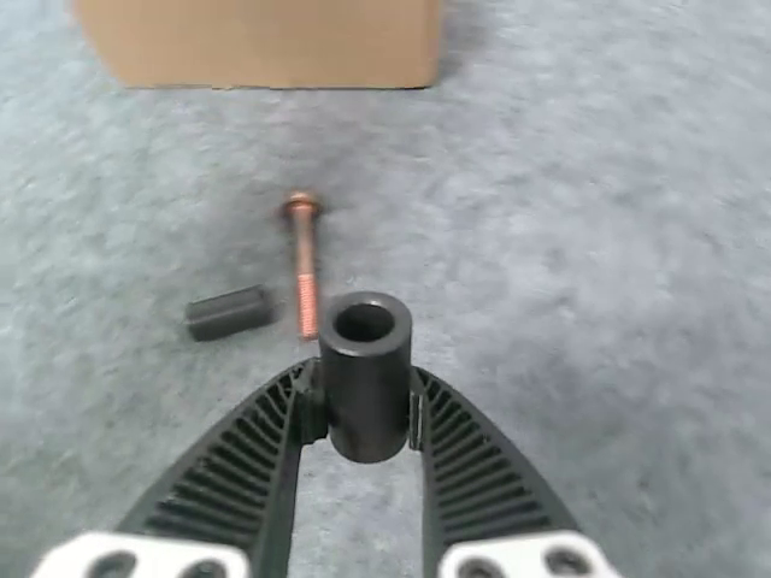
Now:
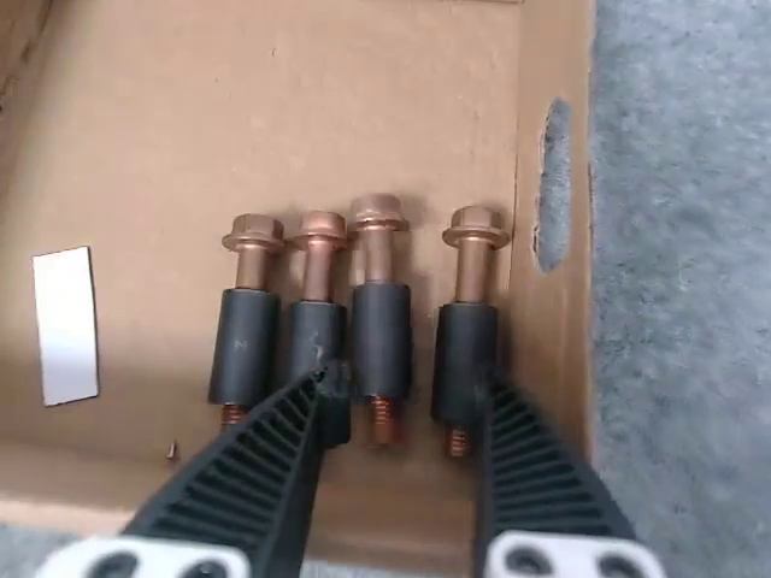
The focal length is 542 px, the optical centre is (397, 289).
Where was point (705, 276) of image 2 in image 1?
[536, 0]
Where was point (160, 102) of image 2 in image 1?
out of view
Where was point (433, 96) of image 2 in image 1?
out of view
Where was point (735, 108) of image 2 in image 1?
out of view
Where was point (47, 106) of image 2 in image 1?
out of view
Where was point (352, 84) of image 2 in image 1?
out of view
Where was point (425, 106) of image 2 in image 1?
out of view
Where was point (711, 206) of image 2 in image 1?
out of view
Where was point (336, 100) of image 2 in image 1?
out of view
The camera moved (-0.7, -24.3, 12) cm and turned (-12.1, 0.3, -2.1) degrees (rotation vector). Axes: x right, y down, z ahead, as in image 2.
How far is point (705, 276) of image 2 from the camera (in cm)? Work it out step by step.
Same point in image 1: (536, 0)
Lens distortion: small
Corrected for the turn = (536, 0) rotated by (12.1, -0.3, 2.1) degrees = (568, -161)
Shift in y = -161 - 276 = -437 px
Pixels from centre = -161 - 289 = -450 px
Depth = (focal length * move down - pixels from centre * move ahead) / shift = (542 * (-24.3) - (-450) * 12) / (-437) = (-13170.6 - (-5400)) / (-437) = -7770.6 / (-437) = 17.8 cm
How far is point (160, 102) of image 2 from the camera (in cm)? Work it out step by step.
Same point in image 1: out of view, so can't triangulate
Depth by eye ≈ 19.8 cm
